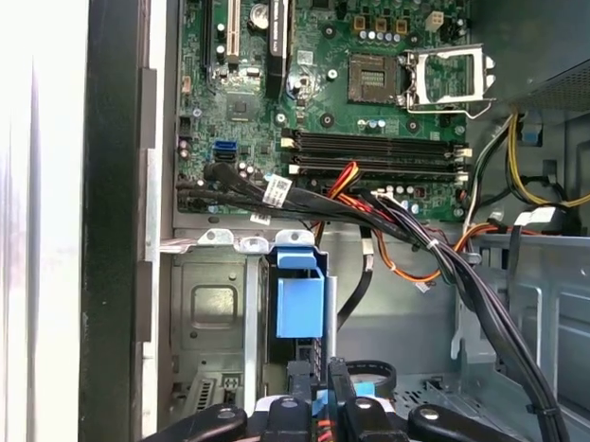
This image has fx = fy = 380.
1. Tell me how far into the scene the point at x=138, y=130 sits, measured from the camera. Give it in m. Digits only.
0.143
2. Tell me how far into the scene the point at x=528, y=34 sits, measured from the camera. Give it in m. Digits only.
0.266
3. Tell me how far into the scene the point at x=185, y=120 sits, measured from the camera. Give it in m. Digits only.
0.290
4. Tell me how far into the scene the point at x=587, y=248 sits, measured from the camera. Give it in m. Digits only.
0.207
